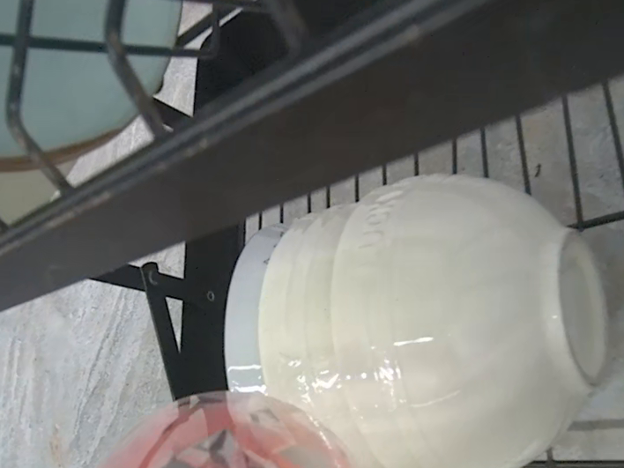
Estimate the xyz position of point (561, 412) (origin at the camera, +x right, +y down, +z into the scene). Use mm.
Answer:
(80, 56, 204)

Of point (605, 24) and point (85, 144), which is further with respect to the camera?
point (85, 144)

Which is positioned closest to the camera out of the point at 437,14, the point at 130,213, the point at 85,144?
the point at 437,14

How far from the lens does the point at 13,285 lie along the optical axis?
0.109 m

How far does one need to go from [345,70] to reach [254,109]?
0.036 ft

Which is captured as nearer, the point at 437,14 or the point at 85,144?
the point at 437,14

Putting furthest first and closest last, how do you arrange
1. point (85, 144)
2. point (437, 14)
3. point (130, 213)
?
point (85, 144) → point (130, 213) → point (437, 14)

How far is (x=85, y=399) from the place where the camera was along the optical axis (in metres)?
0.494

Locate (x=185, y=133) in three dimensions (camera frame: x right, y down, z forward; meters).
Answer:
(-0.016, -0.011, 0.071)

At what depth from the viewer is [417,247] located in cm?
20.3

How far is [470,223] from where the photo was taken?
0.677 feet

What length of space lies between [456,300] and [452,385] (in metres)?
0.025

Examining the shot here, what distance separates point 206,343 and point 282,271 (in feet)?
0.407

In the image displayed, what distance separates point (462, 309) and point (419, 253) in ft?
0.072

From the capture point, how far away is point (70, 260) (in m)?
0.098

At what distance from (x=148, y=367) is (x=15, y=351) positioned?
0.249m

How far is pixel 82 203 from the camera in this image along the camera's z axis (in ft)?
0.269

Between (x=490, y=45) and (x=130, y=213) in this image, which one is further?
(x=130, y=213)

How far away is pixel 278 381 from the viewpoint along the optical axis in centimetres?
22.0

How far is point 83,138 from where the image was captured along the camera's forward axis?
0.122 metres

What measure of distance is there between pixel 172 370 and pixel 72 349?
0.272m

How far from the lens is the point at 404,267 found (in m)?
0.201

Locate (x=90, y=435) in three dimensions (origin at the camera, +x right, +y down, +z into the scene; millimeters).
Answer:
(-195, 164, 476)
